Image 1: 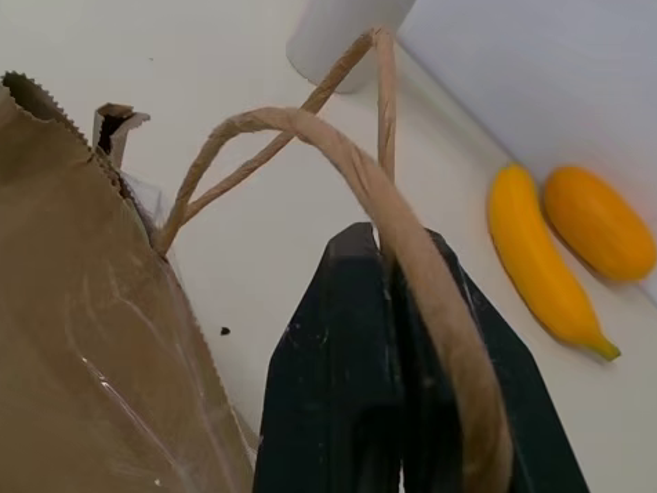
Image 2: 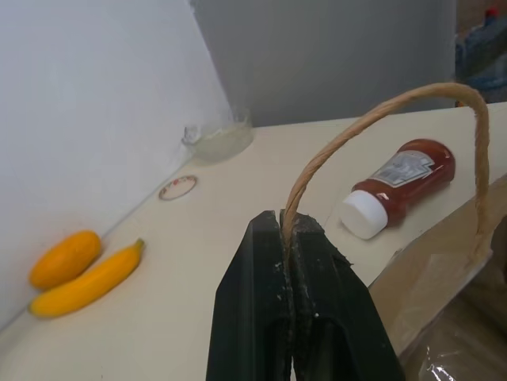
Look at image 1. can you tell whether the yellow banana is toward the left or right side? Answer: right
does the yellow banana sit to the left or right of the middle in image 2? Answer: left
